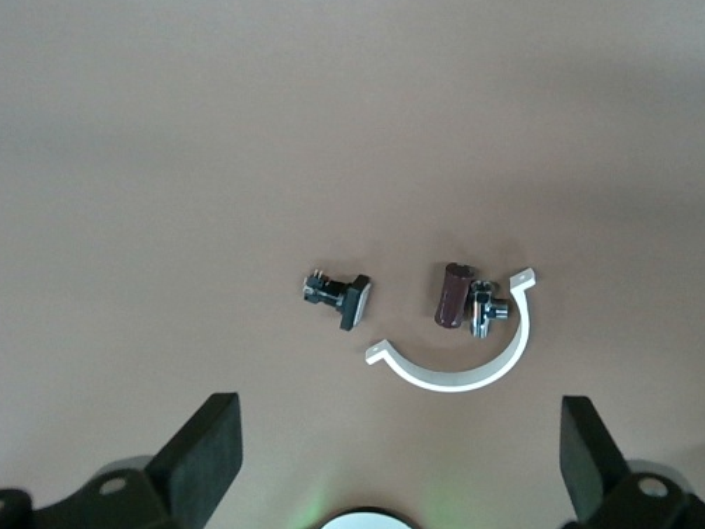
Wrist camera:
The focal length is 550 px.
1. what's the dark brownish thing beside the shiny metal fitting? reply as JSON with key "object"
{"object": "dark brown cylinder"}
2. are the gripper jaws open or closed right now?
The gripper jaws are open, with a wide gap between them.
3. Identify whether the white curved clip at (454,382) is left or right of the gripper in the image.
right
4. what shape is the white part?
curved arc, with flared ends
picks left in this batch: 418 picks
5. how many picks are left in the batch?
418 picks left
